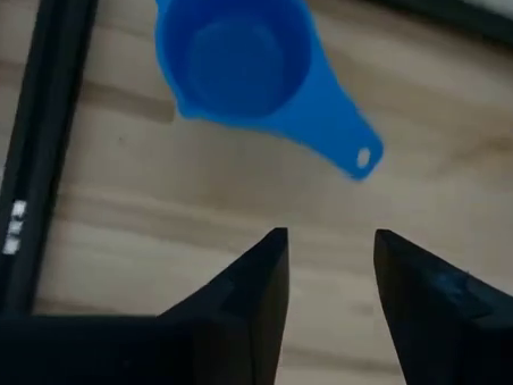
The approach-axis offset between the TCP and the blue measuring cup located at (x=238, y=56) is 140 mm.
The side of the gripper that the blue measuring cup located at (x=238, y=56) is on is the left.
